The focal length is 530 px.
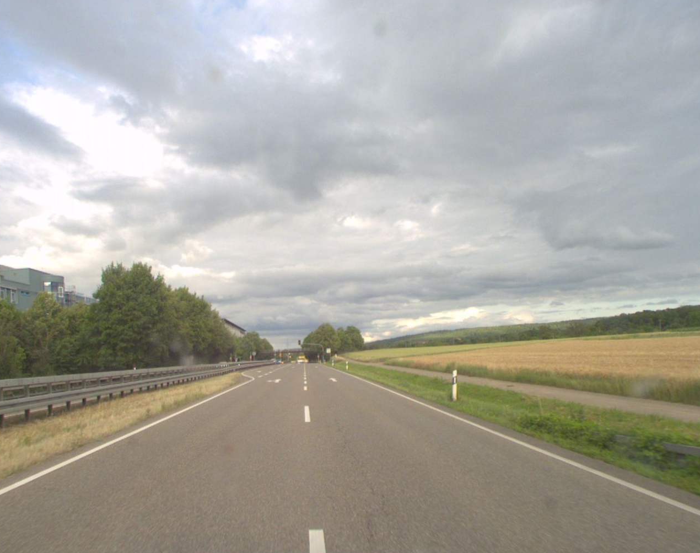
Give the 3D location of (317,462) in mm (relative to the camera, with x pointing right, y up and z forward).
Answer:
(-498, -2596, 7318)

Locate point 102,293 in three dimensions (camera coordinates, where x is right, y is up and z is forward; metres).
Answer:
(-27.26, -1.69, 55.43)

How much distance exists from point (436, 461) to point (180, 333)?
229 feet

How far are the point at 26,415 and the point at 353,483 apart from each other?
12.3 m

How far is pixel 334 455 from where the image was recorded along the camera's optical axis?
7814mm

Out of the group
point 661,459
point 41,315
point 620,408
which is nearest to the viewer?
point 661,459

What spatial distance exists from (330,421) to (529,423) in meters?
4.18

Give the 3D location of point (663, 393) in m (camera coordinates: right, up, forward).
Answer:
(11.43, -4.41, 21.37)

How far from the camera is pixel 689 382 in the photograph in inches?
821

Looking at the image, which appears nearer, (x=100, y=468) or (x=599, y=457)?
(x=100, y=468)

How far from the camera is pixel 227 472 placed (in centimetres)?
656

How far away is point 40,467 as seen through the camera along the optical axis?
6.69 m

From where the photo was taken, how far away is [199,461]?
7242 millimetres

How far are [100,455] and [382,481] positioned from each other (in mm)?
4561

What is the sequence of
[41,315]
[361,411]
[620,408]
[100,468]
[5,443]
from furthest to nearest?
[41,315] → [620,408] → [361,411] → [5,443] → [100,468]

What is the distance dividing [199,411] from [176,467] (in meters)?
7.75

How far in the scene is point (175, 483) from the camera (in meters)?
5.96

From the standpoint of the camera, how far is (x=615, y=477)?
6629 millimetres

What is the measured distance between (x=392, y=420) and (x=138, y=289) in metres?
50.3

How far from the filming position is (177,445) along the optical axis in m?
8.57

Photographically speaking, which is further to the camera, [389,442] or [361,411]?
[361,411]

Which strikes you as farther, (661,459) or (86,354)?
(86,354)

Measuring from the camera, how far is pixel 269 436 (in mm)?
9770
